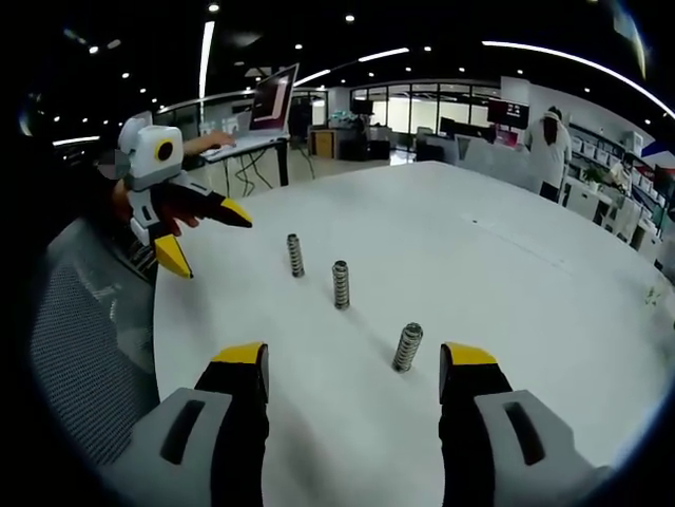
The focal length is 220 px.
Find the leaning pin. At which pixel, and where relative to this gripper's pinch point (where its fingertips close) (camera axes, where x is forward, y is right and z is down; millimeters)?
(406, 346), offset (26, 41, 11)

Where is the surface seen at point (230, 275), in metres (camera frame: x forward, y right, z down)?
(0.288, -0.166, 0.037)

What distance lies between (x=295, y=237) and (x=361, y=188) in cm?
39.2

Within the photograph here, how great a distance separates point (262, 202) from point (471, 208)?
0.531 metres

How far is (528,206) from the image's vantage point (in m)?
0.545

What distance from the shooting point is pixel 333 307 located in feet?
0.786

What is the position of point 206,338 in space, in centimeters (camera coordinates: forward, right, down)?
(19.3, -15.2, 9.6)

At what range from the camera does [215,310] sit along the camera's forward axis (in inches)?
9.05

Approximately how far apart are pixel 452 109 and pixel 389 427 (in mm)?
5698

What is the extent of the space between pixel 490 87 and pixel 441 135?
6.325 feet

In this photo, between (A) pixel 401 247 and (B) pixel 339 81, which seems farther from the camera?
(B) pixel 339 81

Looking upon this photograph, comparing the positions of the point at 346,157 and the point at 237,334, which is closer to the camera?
the point at 237,334

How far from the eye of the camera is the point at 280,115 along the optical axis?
583 mm

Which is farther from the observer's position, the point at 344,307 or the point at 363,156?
the point at 363,156

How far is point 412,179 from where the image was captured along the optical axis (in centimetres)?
70.9

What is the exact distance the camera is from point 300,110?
4992mm

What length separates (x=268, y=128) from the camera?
25.37 inches

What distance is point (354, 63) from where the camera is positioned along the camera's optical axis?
4.307m
